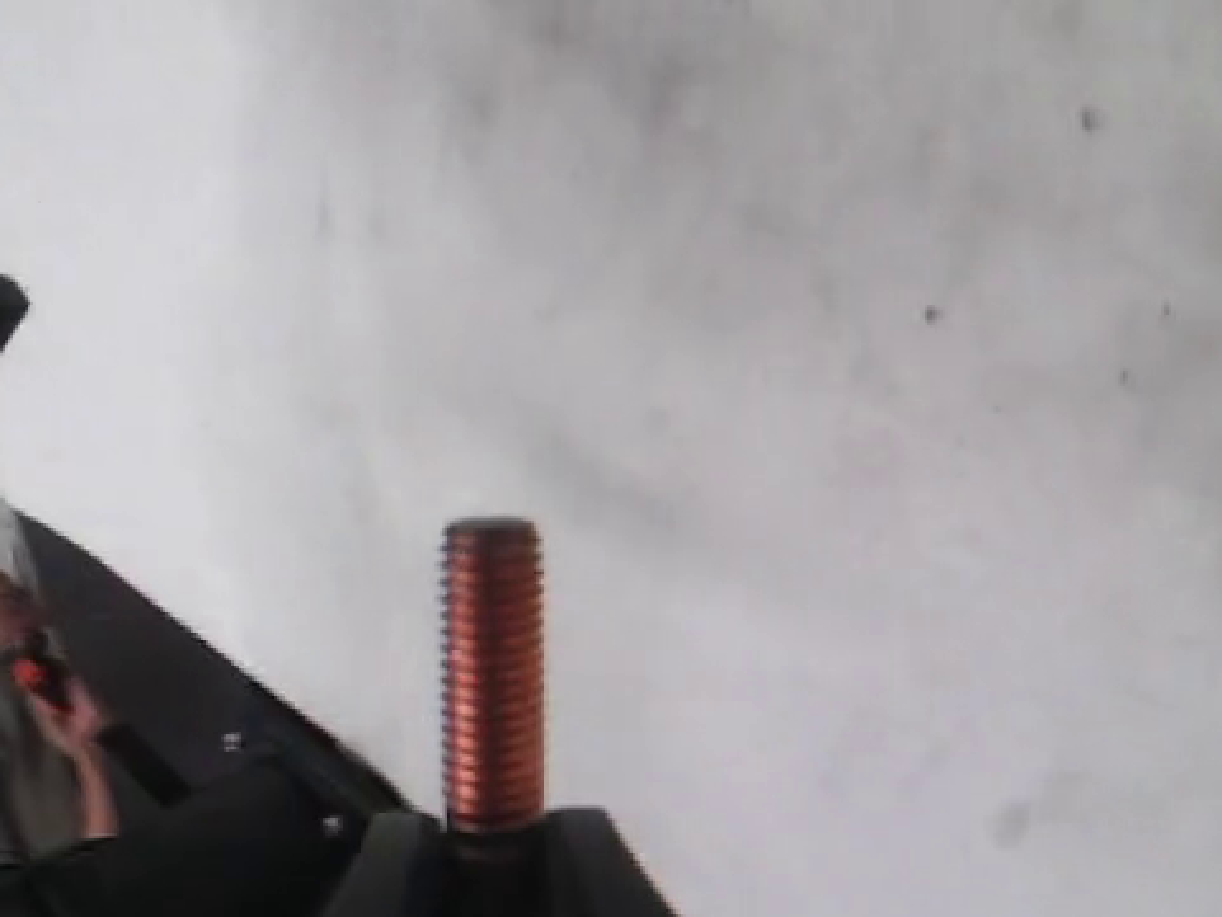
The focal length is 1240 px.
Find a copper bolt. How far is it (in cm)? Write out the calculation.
Pixel: (489, 666)
Edge pixels: (490, 519), (495, 831)
Apparent span = √((495 − 490)² + (831 − 519)²) = 312 px
Actual span ≈ 2.7 cm
Distance from the camera = focal length × actual span / apparent span = 1240 × 2.7 / 312 = 10.7 cm
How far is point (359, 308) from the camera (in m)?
0.328
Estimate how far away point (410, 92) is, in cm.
27.6
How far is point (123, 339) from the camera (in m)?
0.462
